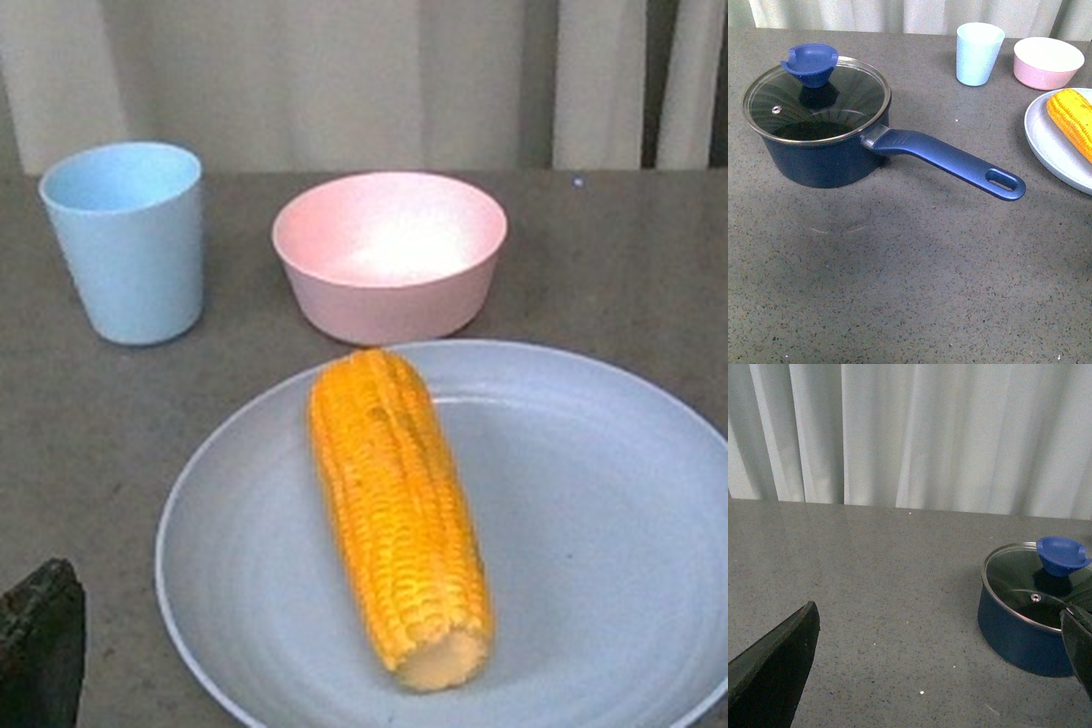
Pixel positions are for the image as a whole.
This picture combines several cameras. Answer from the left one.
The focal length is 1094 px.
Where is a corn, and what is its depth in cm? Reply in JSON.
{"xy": [397, 505], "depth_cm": 37.3}
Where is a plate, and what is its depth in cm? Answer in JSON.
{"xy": [617, 562], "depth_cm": 40.9}
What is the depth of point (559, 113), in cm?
69.6
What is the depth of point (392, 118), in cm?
68.4
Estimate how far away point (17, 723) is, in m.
0.085
